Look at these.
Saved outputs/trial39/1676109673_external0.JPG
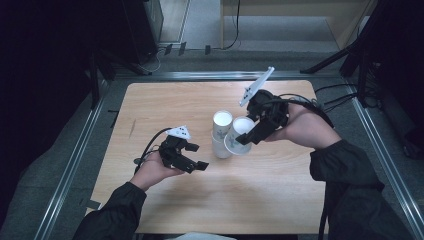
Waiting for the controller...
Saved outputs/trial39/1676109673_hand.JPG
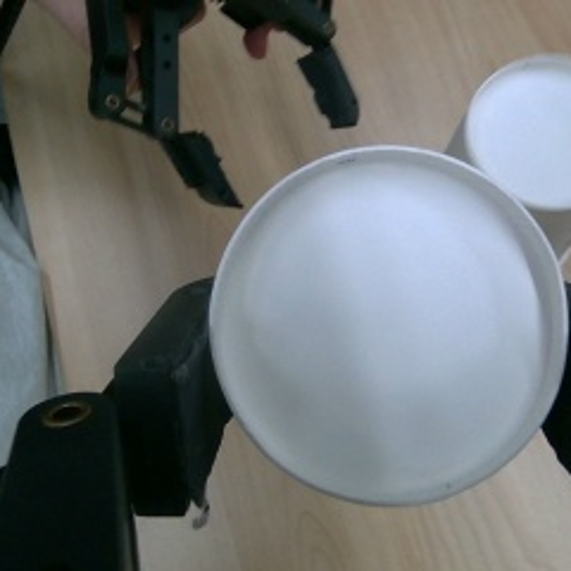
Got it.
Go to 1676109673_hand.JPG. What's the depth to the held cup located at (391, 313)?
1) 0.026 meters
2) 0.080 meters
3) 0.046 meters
2) 0.080 meters
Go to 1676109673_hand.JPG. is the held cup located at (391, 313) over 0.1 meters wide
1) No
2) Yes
1) No
